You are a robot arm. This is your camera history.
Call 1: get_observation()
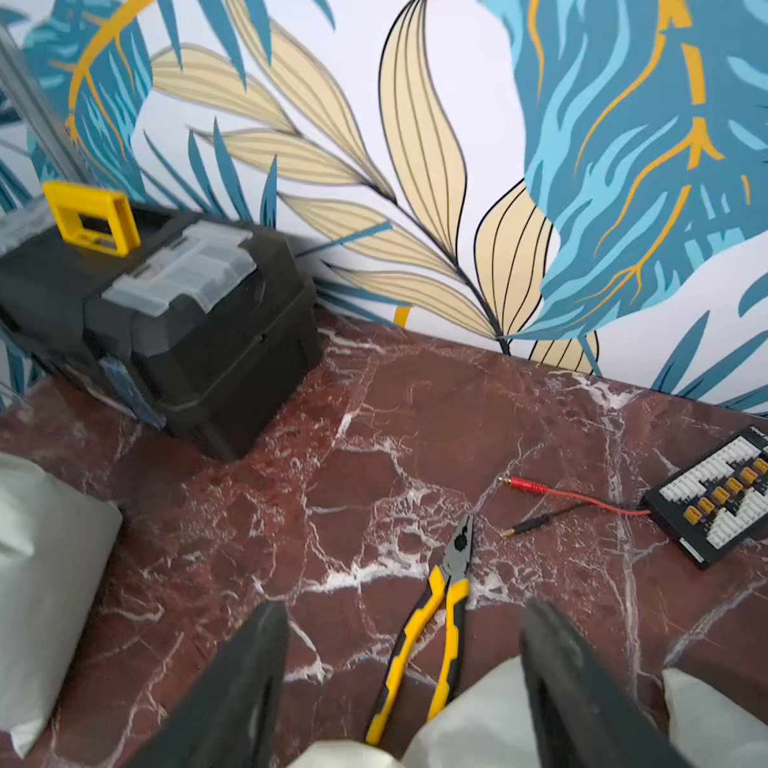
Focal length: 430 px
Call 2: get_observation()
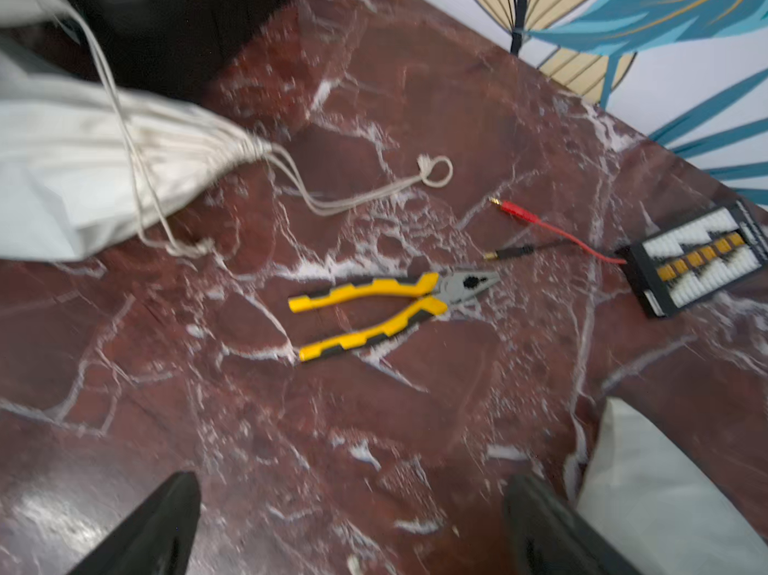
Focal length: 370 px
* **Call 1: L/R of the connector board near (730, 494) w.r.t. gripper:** Right
